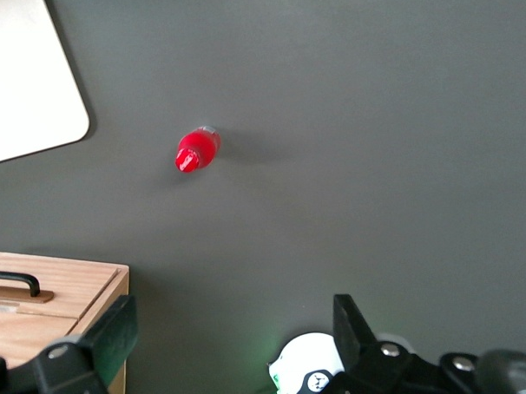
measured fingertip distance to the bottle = 33 cm
